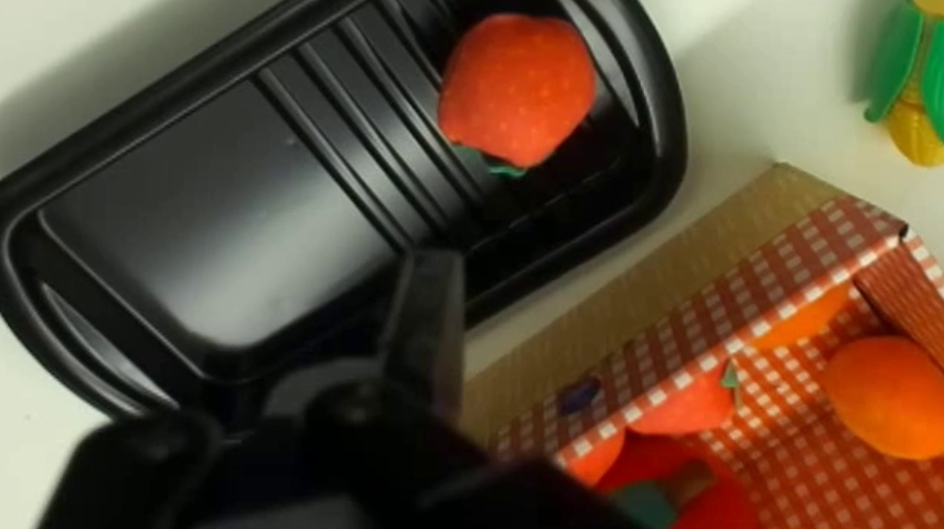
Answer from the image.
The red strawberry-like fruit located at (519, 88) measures 5 cm across.
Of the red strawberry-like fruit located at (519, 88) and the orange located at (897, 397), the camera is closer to the red strawberry-like fruit.
